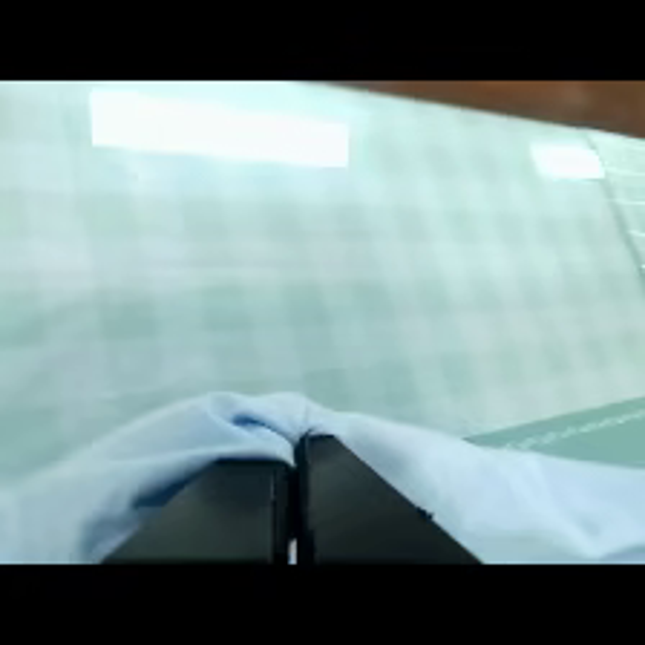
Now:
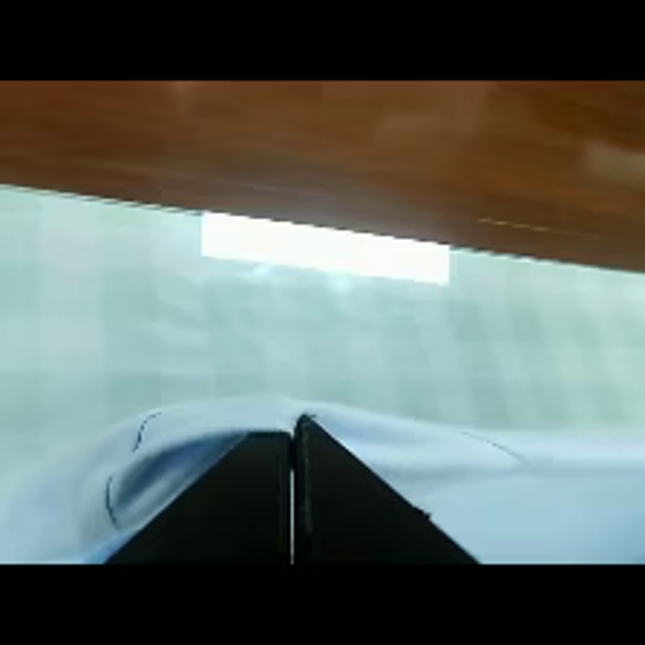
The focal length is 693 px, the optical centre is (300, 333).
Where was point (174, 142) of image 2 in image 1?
out of view
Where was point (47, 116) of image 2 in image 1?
out of view
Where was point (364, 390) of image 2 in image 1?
[216, 206]
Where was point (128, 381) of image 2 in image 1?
out of view
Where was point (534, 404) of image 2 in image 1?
[382, 222]
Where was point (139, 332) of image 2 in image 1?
out of view
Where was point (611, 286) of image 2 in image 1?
[458, 119]
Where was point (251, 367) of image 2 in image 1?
[102, 183]
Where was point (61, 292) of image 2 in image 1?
out of view
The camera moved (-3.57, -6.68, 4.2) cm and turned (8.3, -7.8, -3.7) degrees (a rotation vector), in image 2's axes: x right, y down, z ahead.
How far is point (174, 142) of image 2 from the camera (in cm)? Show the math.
Same point in image 1: out of view, so can't triangulate
Depth ≈ 56.2 cm
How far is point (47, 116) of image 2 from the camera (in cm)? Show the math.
Same point in image 1: out of view, so can't triangulate
Depth ≈ 51.7 cm
